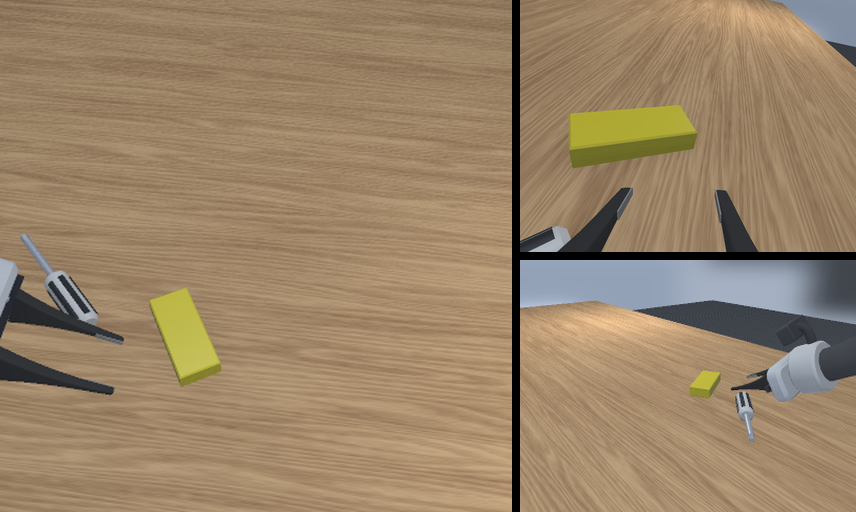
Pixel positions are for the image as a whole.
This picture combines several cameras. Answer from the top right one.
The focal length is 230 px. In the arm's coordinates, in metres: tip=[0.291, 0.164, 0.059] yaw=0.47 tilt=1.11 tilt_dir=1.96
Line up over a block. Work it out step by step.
Block: pixel (628, 134)
Spot straight below the gripper: (670, 208)
Error right in the picture ≈ -0.034 m
Error up in the picture ≈ 0.040 m
Picture right, in the arm's axes = (cos(yaw), sin(yaw)) = (cos(0.47), sin(0.47)) = (0.892, 0.453)
Picture up, in the arm's axes = (-sin(yaw), cos(yaw)) = (-0.453, 0.892)
Move = error right × picture right + error up × picture up = -0.034 × (0.892, 0.453) + 0.040 × (-0.453, 0.892) = (-0.048, 0.020) m
Target = tip + move = (0.291, 0.164) + (-0.048, 0.020) = (0.243, 0.184) m
Length of the move = √((-0.048)² + 0.020²) = 0.052 m
Already lined up (within 0.02 m)? 0.052 ≥ 0.02, so no
